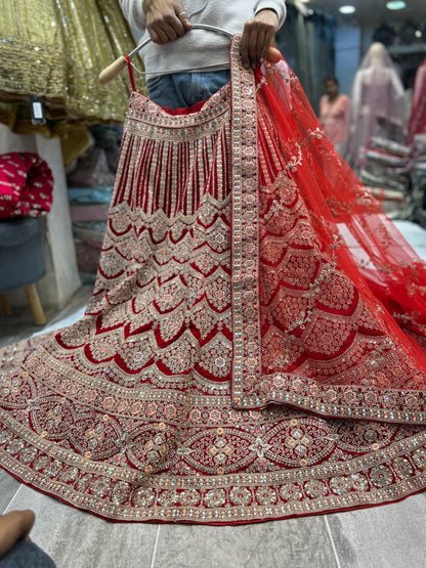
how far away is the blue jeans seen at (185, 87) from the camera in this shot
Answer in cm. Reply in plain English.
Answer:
The blue jeans seen at (185, 87) has a depth from the camera of 240.0 centimeters.
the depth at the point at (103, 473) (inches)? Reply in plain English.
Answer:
From where the picture was taken, the point at (103, 473) is about 81.9 inches away.
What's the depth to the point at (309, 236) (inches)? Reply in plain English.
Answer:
The point at (309, 236) appears at a camera distance of 91.7 inches.
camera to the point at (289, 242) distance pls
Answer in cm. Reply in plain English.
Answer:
The point at (289, 242) sits 233.8 centimeters from the camera.
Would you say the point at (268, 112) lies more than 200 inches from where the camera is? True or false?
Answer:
False
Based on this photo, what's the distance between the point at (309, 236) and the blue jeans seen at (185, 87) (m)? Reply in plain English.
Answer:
The distance separating the point at (309, 236) and the blue jeans seen at (185, 87) is roughly 0.737 meters.
